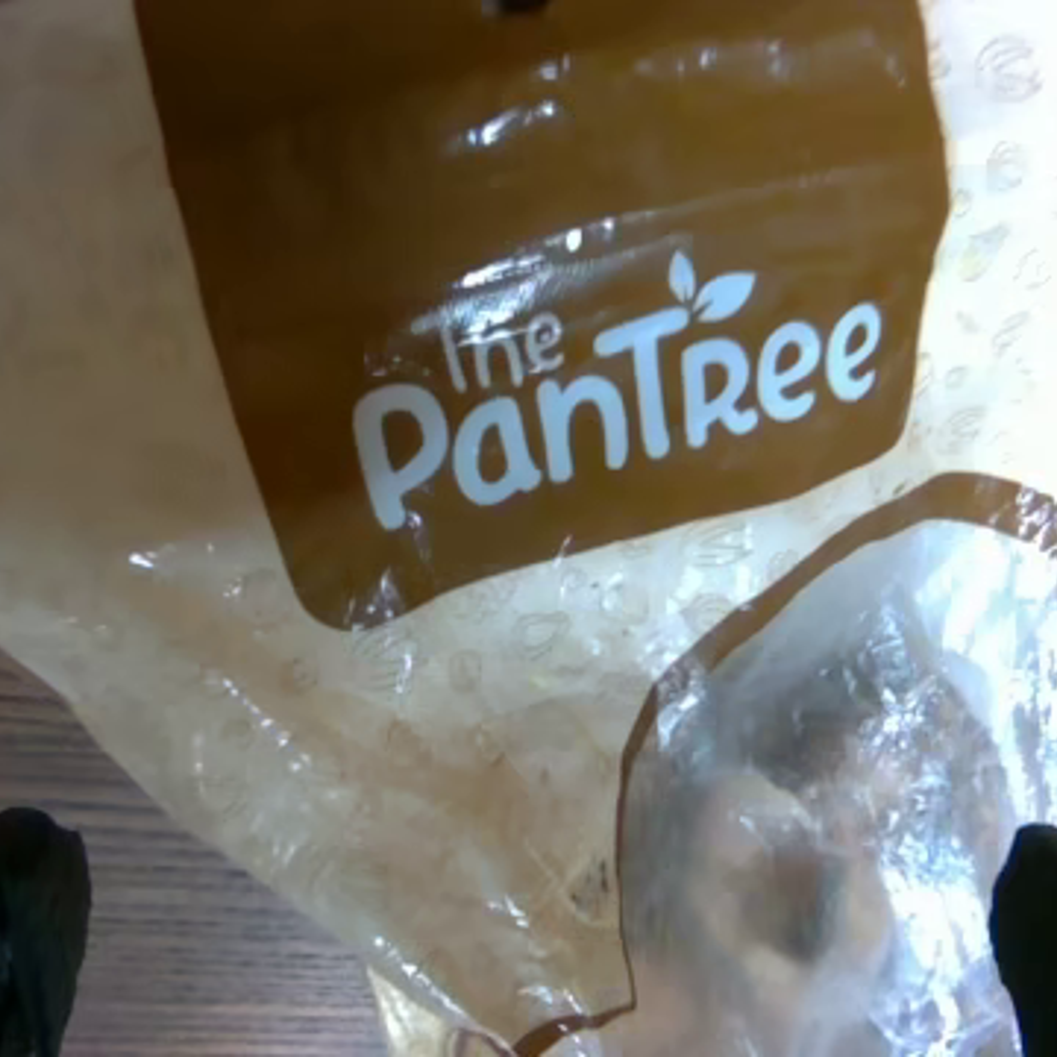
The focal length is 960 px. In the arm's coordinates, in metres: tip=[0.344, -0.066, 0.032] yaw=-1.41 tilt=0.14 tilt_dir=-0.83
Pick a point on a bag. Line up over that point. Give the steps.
Bag: pixel (453, 383)
Spot straight below the gripper: (495, 702)
Offset right in the picture ≈ -0.005 m
Offset up in the picture ≈ 0.042 m
Picture right, in the arm's axes = (cos(yaw), sin(yaw)) = (cos(-1.41), sin(-1.41)) = (0.160, -0.987)
Picture up, in the arm's axes = (-sin(yaw), cos(yaw)) = (0.987, 0.160)
Move = offset right * picture right + offset up * picture up = -0.005 * (0.160, -0.987) + 0.042 * (0.987, 0.160) = (0.041, 0.012) m
Target = tip + move = (0.344, -0.066) + (0.041, 0.012) = (0.385, -0.054) m
Length of the move = sqrt(0.041^2 + 0.012^2) = 0.043 m
Already lined up (within 0.02 m)? 0.043 >= 0.02, so no
